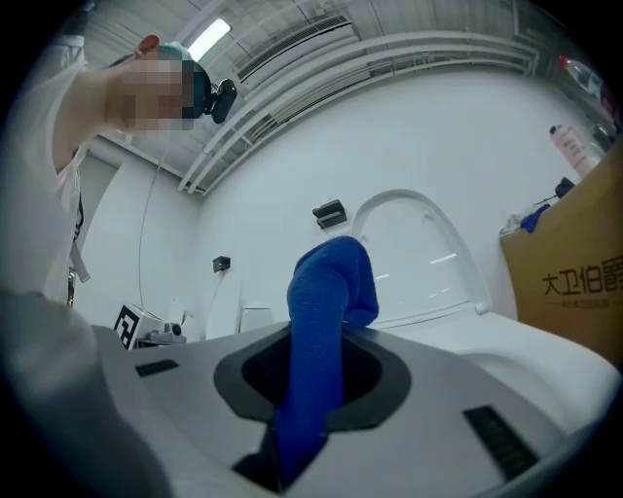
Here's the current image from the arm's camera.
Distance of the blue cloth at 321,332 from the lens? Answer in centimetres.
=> It's 7.6 centimetres away.
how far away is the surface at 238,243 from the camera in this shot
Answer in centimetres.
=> Roughly 131.1 centimetres.
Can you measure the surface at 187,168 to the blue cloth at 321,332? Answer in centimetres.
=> Around 311.3 centimetres.
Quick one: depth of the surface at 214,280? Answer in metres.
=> 1.384 metres from the camera.
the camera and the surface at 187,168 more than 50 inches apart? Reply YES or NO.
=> YES
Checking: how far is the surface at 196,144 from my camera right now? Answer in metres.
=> That's 1.543 metres.
